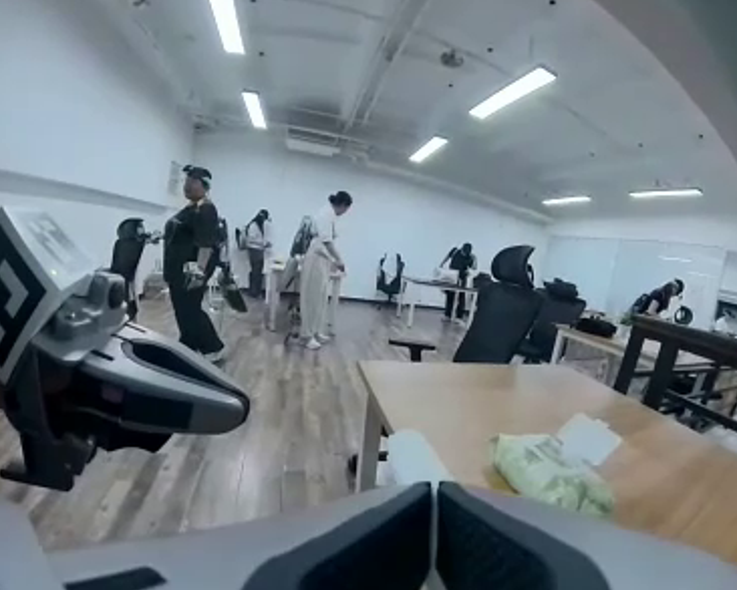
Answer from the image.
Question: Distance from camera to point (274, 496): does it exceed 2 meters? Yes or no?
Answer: No.

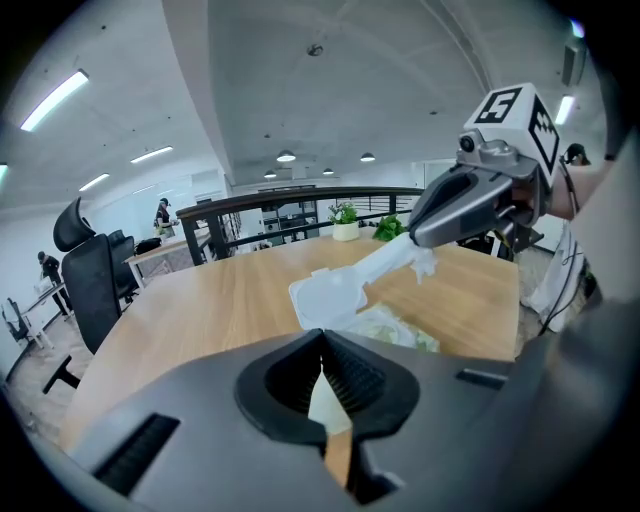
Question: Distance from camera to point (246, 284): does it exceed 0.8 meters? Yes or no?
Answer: No.

